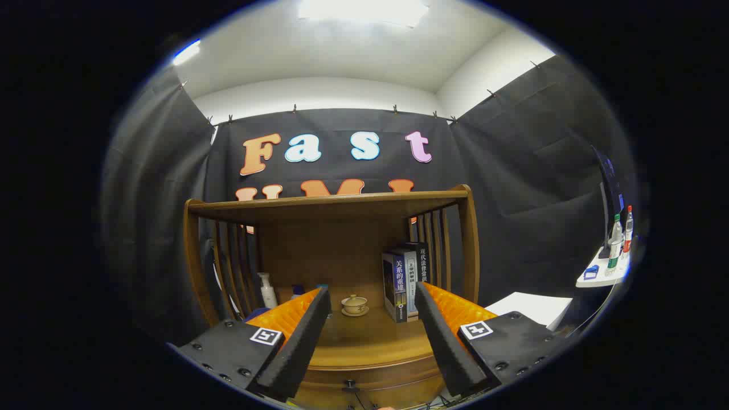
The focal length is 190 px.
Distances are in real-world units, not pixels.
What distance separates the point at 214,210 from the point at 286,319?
0.33 meters

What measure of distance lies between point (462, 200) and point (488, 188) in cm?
103.9

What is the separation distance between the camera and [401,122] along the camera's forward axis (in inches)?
49.65

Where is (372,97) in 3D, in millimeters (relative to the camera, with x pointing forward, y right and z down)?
(1798, 27, -1548)

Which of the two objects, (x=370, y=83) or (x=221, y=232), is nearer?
(x=221, y=232)

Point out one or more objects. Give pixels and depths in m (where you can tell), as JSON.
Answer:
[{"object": "small dark knob", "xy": [349, 385]}, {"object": "white pump bottle", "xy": [266, 290], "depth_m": 0.492}, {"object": "saucer", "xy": [355, 313], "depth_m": 0.524}, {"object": "top shelf board", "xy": [330, 201], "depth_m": 0.297}]

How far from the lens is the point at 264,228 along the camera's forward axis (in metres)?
0.60

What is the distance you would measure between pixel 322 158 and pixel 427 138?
31.32 inches

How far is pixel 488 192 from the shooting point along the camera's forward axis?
3.704 ft

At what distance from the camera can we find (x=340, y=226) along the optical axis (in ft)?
2.11

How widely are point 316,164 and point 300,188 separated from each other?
19.7 cm

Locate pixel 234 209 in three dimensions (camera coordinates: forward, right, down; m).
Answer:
(0.283, -0.252, -0.006)

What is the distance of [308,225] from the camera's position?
0.63 meters

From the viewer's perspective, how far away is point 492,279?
100.0cm

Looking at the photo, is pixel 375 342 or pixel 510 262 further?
pixel 510 262

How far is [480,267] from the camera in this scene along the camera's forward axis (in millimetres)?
1096

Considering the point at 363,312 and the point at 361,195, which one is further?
the point at 363,312

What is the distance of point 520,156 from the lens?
0.87m
